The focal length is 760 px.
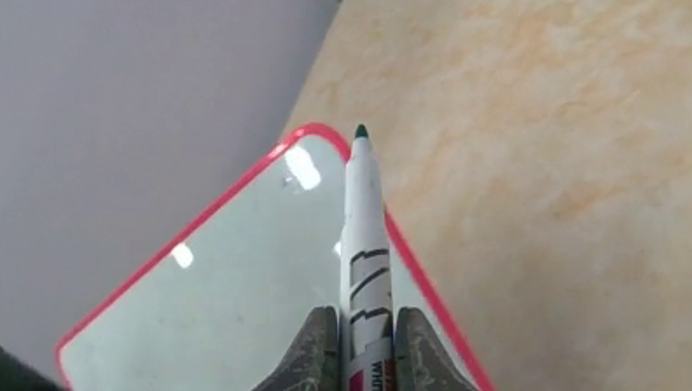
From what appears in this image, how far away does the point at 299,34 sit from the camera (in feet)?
3.64

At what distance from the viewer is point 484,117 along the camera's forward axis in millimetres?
694

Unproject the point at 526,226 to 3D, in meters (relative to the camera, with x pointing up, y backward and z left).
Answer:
(-0.024, -0.593, -0.144)

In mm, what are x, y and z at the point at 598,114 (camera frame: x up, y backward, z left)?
(63, -579, -197)

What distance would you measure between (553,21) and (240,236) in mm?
368

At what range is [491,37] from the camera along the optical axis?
74.2cm

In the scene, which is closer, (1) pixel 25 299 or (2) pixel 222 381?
(2) pixel 222 381

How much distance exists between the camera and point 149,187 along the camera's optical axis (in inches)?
40.53

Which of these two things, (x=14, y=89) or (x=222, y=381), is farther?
(x=14, y=89)

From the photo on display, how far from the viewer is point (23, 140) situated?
95.3 centimetres

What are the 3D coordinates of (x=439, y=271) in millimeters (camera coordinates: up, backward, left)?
(-66, -655, -82)

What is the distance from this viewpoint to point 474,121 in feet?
2.31

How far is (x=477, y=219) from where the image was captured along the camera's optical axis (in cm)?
64.3

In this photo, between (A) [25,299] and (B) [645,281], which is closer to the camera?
(B) [645,281]

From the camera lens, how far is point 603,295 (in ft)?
1.65

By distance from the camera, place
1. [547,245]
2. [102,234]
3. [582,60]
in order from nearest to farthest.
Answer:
[547,245] < [582,60] < [102,234]

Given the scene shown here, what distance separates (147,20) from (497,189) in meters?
0.58

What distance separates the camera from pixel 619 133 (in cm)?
55.3

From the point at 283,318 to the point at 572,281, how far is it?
8.25 inches

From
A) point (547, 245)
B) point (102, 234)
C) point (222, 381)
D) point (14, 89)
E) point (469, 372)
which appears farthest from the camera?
point (102, 234)

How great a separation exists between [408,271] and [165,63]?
0.71m

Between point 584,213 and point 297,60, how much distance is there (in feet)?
2.13

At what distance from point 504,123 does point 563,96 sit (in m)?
0.07
